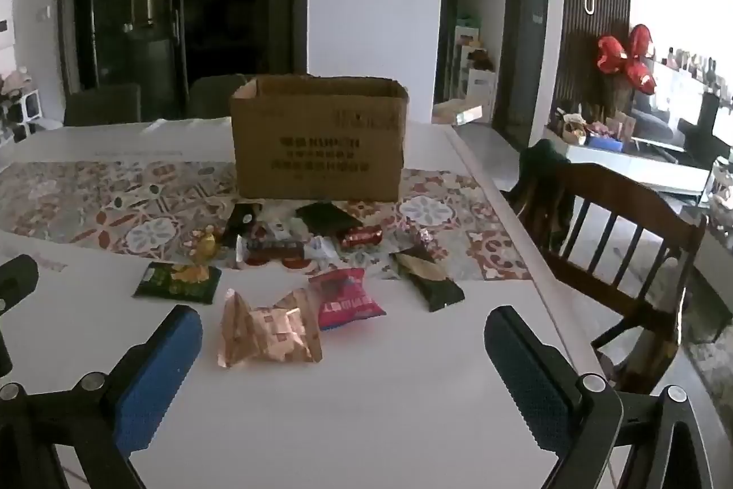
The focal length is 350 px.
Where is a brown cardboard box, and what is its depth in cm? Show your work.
Location: (308, 137)
Edge pixels: (233, 135), (403, 140)
Apparent span = √((403 − 233)² + (140 − 135)²) = 170 px
Actual span ≈ 22.6 cm
Depth = focal length × actual span / apparent span = 350 × 22.6 / 170 = 46.5 cm
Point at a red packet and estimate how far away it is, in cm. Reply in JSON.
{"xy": [345, 301], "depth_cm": 29.8}
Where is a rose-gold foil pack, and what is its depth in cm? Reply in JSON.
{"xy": [282, 332], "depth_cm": 25.5}
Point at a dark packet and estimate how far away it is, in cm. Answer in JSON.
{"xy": [427, 275], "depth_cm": 34.4}
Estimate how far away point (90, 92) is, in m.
0.902
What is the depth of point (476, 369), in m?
0.255
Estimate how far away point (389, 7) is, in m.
1.377
